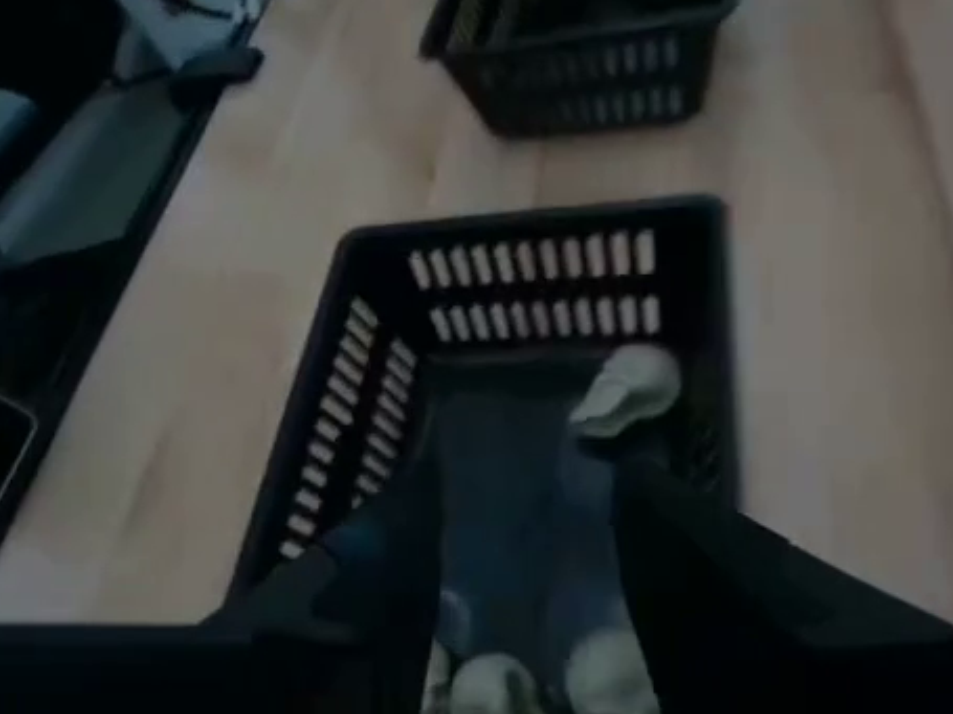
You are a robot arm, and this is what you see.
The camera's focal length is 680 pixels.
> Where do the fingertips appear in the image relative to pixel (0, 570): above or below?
above
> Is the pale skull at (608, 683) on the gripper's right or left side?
right
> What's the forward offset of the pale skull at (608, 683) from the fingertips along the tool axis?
roughly 1.9 centimetres
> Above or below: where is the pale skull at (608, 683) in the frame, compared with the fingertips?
below
